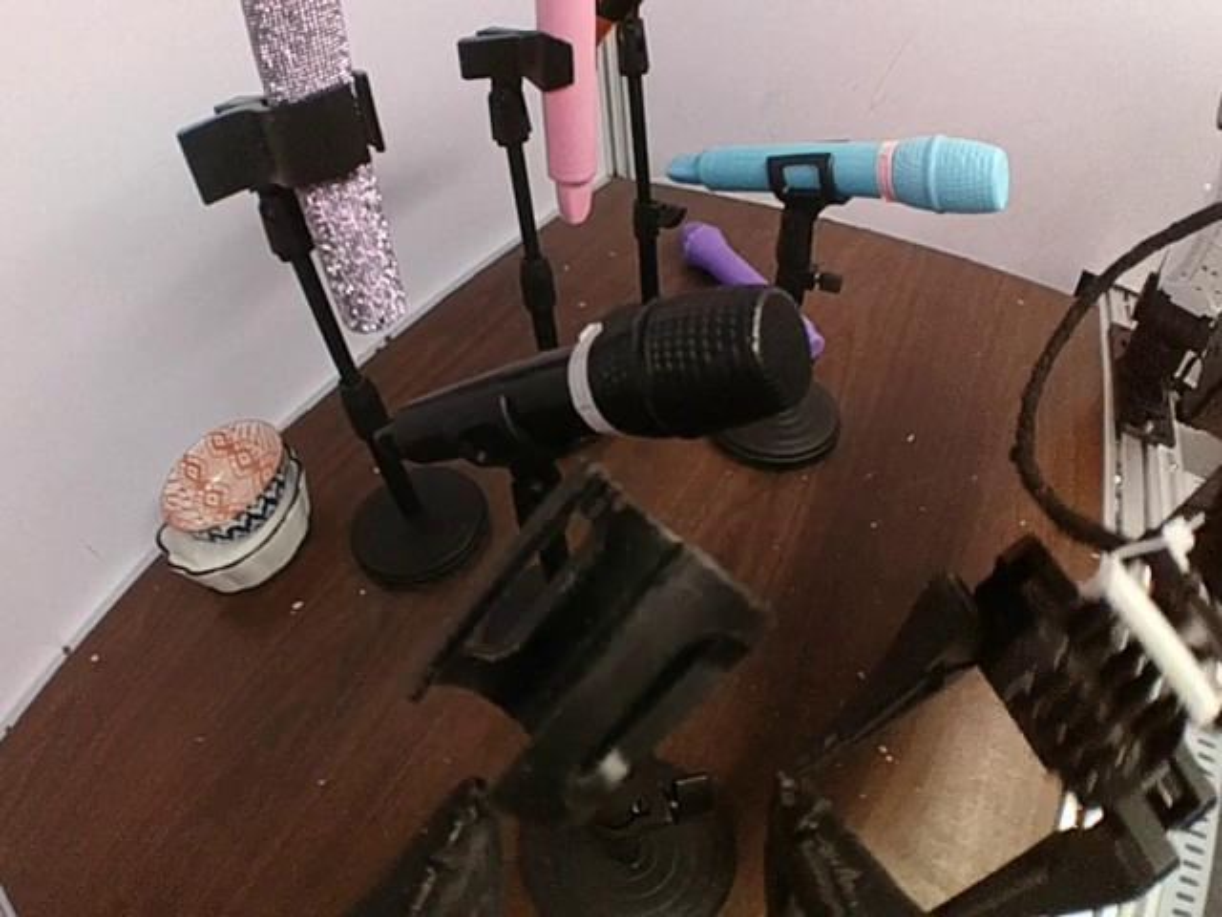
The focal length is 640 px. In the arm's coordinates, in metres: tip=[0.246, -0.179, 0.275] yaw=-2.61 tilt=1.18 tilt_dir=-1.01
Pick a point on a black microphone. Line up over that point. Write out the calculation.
Black microphone: at (694, 363)
Spot straight below the gripper: below the picture
Offset right in the picture ≈ 0.015 m
Offset up in the picture ≈ 0.115 m
Picture right, in the arm's axes = (cos(yaw), sin(yaw)) = (cos(-2.61), sin(-2.61)) = (-0.862, -0.507)
Picture up, in the arm's axes = (-sin(yaw), cos(yaw)) = (0.507, -0.862)
Move = offset right · picture right + offset up · picture up = 0.015 · (-0.862, -0.507) + 0.115 · (0.507, -0.862) = (0.045, -0.107) m
New position = tip + move = (0.246, -0.179) + (0.045, -0.107) = (0.291, -0.286) m
Distance to move = √(0.045² + (-0.107)²) = 0.116 m
Lined up before moving (within 0.02 m)? 0.116 ≥ 0.02, so no
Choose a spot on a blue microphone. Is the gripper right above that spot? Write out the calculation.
Blue microphone: at (930, 172)
Spot straight below the gripper: below the picture
Offset right in the picture ≈ 0.157 m
Offset up in the picture ≈ 0.292 m
Picture right, in the arm's axes = (cos(yaw), sin(yaw)) = (cos(-2.61), sin(-2.61)) = (-0.862, -0.507)
Picture up, in the arm's axes = (-sin(yaw), cos(yaw)) = (0.507, -0.862)
Move = offset right · picture right + offset up · picture up = 0.157 · (-0.862, -0.507) + 0.292 · (0.507, -0.862) = (0.013, -0.331) m
New position = tip + move = (0.246, -0.179) + (0.013, -0.331) = (0.259, -0.510) m
Distance to move = √(0.013² + (-0.331)²) = 0.331 m
Lined up (within 0.02 m)? 0.331 ≥ 0.02, so no
